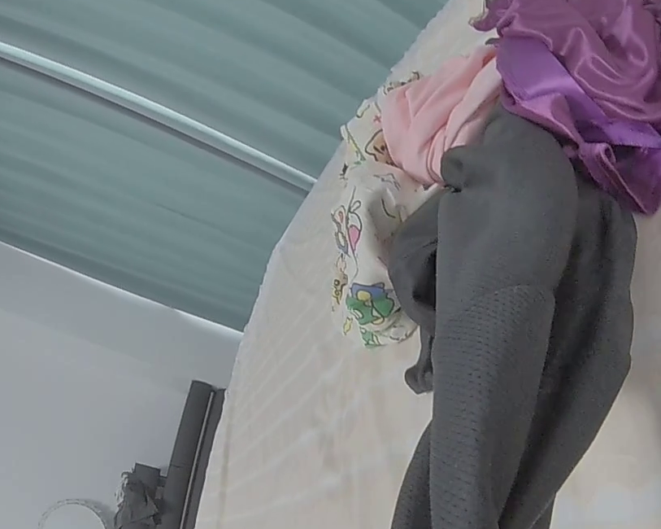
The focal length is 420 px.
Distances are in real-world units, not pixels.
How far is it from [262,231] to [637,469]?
7.734 feet

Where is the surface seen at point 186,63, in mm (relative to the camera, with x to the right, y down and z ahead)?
(-610, -823, 1742)

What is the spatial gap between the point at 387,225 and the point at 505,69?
151 mm

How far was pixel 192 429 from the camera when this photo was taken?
273.2 cm

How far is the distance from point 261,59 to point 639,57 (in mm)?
1696

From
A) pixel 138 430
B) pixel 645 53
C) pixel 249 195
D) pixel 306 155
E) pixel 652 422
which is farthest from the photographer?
pixel 138 430

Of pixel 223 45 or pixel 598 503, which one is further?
pixel 223 45

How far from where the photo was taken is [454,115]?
332 mm

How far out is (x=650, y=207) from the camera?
0.618 ft

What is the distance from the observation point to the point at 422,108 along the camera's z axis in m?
0.354

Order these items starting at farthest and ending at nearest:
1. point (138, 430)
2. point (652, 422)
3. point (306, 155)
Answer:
point (138, 430) → point (306, 155) → point (652, 422)

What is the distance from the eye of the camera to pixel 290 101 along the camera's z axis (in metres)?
1.801

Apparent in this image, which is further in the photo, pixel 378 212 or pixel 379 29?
pixel 379 29

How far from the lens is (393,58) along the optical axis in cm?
156.8

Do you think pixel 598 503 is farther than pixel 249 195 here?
No

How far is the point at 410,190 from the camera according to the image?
36.7 cm

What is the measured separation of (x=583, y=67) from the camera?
21.7 cm

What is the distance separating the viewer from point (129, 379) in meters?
2.993

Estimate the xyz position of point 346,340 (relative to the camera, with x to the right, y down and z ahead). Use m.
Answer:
(0.020, 0.098, 0.548)

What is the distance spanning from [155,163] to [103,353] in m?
1.410

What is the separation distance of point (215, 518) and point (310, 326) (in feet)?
2.200

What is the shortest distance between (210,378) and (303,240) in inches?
82.49

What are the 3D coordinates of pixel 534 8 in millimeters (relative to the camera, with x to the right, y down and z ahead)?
(130, -191, 265)
